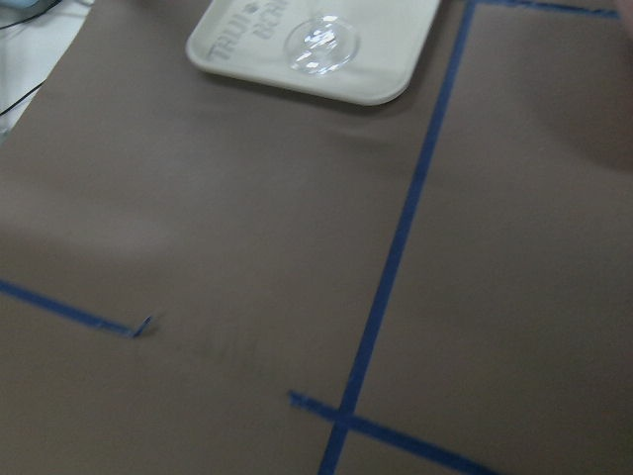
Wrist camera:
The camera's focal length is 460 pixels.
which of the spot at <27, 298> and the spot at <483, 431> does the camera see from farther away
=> The spot at <27, 298>
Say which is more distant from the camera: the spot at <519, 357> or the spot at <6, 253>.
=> The spot at <6, 253>
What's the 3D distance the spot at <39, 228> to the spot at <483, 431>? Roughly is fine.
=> 16 inches
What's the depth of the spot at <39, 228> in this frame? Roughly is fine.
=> 16 inches
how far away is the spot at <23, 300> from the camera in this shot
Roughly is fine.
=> 15 inches
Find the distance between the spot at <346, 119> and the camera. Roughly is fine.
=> 16 inches
